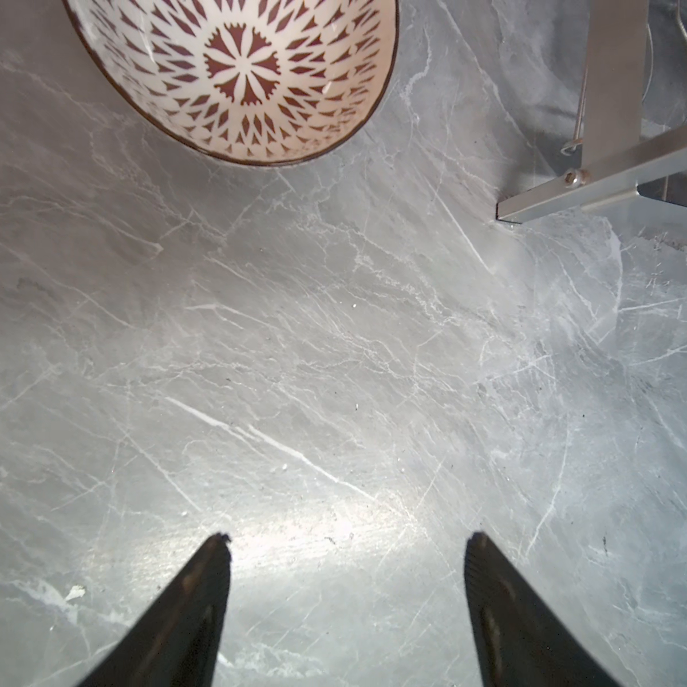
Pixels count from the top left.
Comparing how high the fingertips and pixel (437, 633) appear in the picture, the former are higher.
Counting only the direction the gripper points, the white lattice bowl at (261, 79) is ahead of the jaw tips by 147 mm.
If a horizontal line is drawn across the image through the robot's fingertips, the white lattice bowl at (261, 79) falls above it.
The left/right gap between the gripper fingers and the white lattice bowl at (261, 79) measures 41 mm left.
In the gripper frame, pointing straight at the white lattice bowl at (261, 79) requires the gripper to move up.
